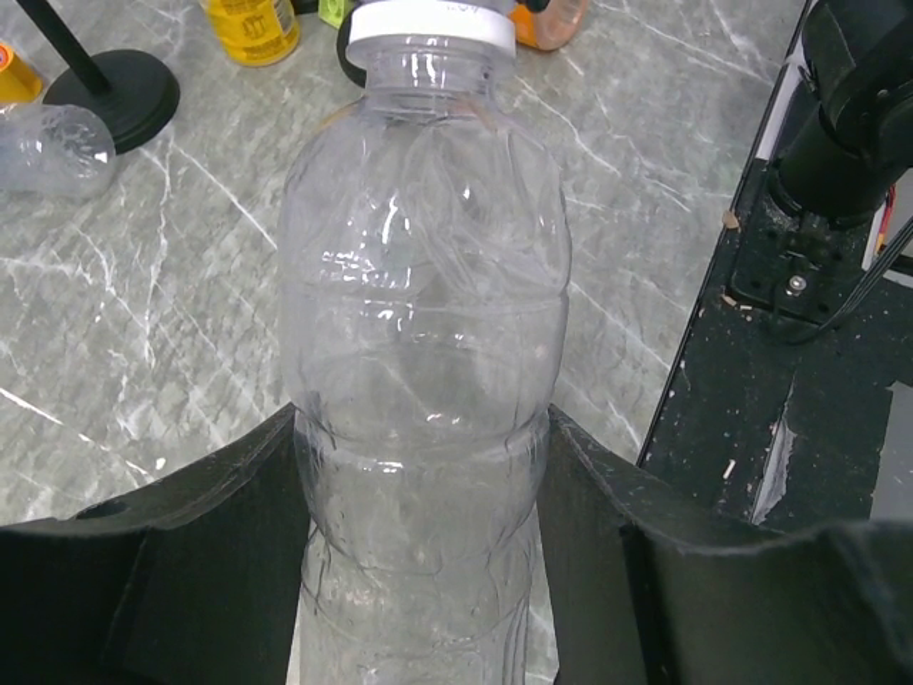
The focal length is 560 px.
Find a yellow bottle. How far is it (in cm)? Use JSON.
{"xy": [258, 32], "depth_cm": 44.5}
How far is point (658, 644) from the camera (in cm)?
6.3
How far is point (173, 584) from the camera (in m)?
0.067
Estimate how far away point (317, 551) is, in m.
0.106
